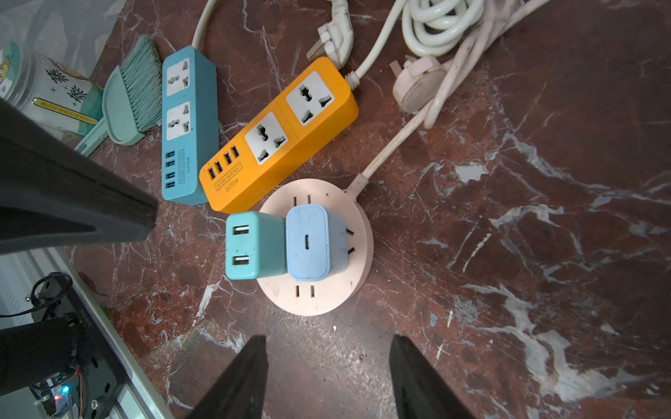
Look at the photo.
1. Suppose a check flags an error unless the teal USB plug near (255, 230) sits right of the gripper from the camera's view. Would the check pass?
no
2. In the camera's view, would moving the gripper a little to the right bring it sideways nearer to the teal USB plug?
no
